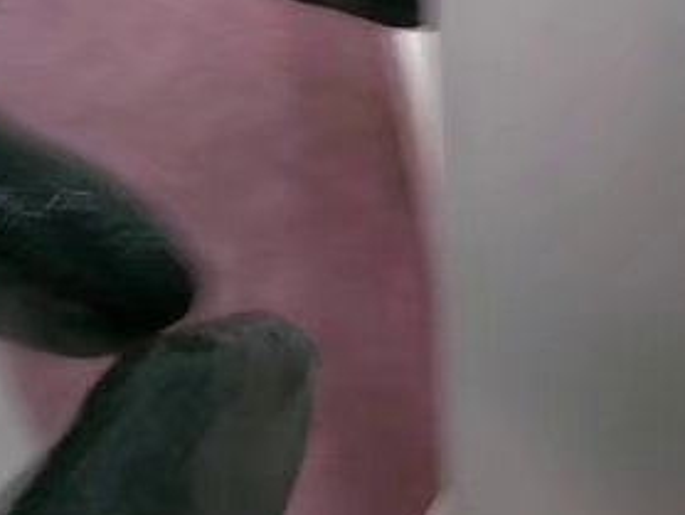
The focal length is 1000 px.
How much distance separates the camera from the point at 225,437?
80 millimetres

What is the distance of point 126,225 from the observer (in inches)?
3.83

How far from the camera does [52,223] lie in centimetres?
9.4

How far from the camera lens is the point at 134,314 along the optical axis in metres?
0.096

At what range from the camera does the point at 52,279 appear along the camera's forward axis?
9.4 centimetres

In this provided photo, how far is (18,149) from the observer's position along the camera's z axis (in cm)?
10.0
